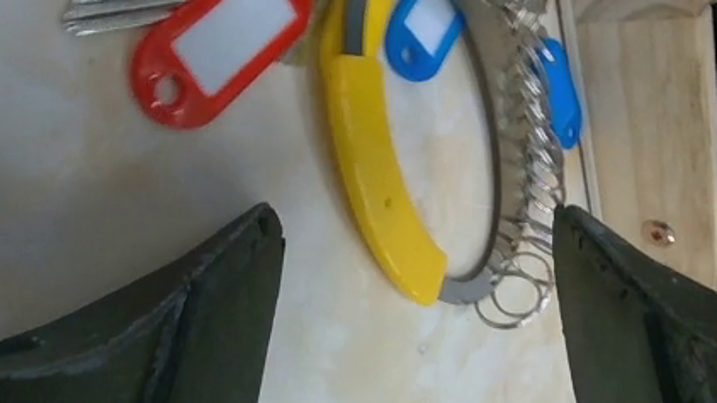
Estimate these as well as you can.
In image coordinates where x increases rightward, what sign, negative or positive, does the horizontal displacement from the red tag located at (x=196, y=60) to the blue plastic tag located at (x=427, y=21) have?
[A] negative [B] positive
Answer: B
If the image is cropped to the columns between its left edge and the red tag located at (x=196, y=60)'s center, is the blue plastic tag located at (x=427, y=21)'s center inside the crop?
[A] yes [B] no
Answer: B
